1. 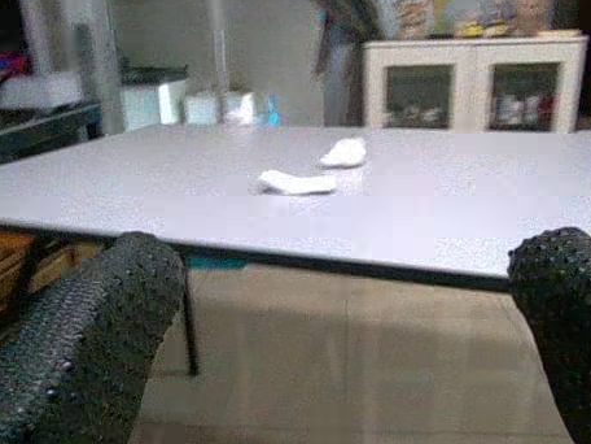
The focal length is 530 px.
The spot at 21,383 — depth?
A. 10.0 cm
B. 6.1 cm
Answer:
B. 6.1 cm
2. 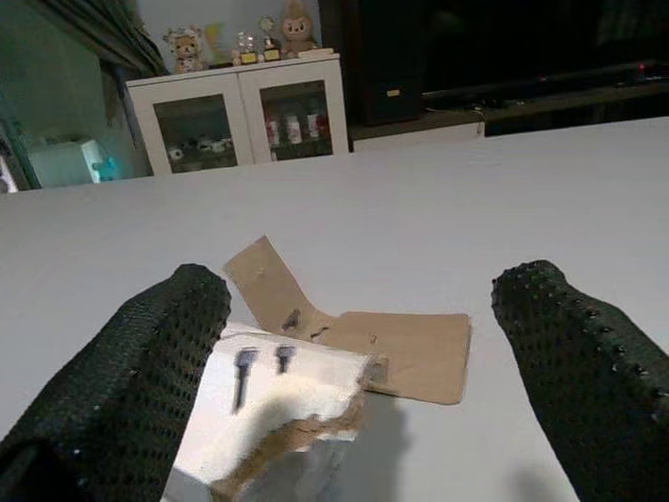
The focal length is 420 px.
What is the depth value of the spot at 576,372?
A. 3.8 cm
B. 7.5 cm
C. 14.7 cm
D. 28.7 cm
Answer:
B. 7.5 cm
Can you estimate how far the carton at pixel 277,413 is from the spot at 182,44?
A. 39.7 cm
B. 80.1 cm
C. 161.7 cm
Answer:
C. 161.7 cm
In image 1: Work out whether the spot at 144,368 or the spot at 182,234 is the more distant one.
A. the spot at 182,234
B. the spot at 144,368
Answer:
A. the spot at 182,234
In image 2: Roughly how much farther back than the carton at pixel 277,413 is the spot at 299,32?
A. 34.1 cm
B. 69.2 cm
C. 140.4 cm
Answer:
C. 140.4 cm
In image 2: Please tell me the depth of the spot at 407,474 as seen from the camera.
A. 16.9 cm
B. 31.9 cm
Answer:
A. 16.9 cm
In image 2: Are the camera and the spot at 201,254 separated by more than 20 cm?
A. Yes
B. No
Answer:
A. Yes
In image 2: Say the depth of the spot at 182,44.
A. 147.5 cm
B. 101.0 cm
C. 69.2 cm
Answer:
A. 147.5 cm
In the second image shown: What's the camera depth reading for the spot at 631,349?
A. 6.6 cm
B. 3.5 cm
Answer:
A. 6.6 cm
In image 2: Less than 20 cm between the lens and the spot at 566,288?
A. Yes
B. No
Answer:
A. Yes
